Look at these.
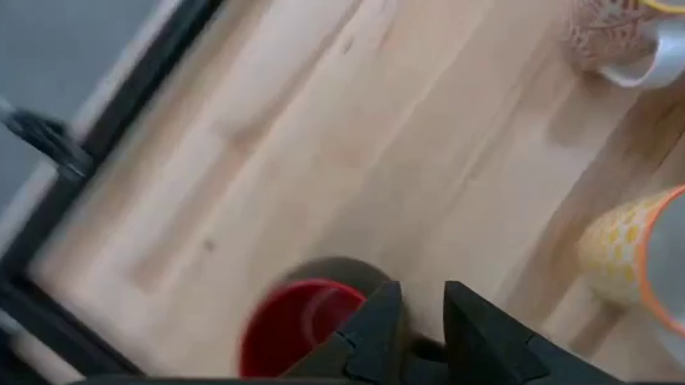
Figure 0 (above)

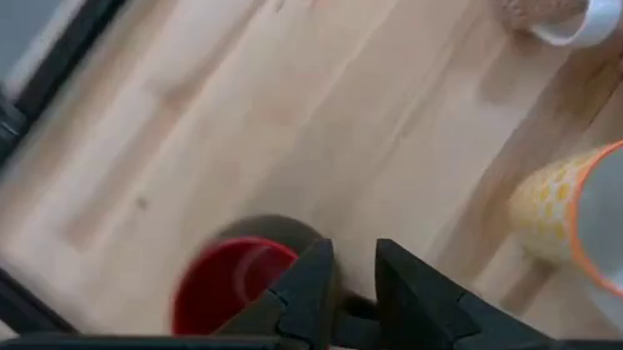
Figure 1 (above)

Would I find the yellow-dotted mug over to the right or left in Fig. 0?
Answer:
right
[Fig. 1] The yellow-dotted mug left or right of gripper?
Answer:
right
